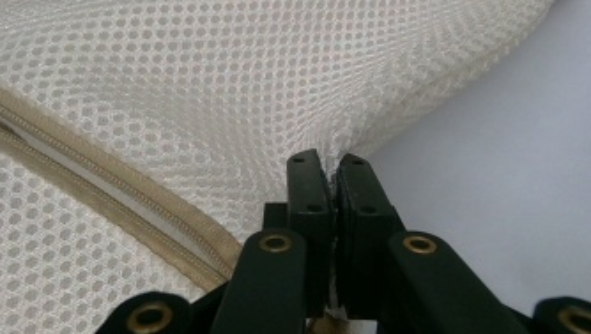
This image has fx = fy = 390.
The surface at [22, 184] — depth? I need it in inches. 4.9 inches
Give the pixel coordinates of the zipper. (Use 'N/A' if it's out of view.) [94, 177]
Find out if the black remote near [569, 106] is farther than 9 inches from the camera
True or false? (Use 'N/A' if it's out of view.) N/A
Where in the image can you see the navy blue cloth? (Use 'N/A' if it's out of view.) N/A
